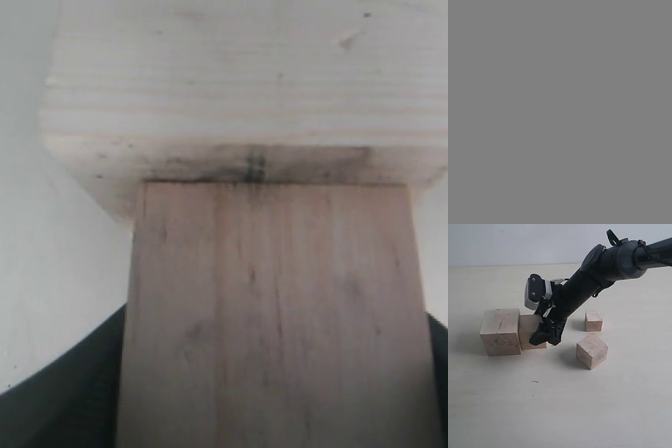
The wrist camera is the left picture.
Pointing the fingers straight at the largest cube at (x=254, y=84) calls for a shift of 3 millimeters left and 63 millimeters up.
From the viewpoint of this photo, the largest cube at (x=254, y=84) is 85 millimeters away.
